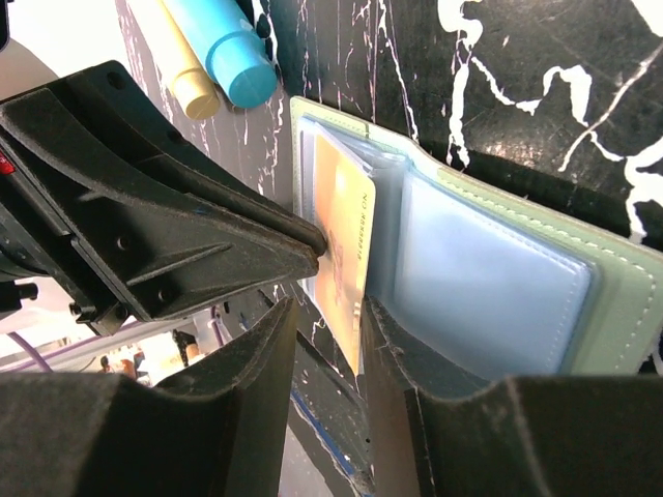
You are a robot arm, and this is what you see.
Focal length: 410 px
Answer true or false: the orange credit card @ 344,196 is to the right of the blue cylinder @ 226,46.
true
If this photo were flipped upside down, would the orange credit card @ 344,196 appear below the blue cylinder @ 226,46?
no
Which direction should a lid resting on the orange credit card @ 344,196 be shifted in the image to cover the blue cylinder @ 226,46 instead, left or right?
left
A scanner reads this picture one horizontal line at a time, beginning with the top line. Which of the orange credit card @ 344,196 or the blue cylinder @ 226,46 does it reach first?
the blue cylinder
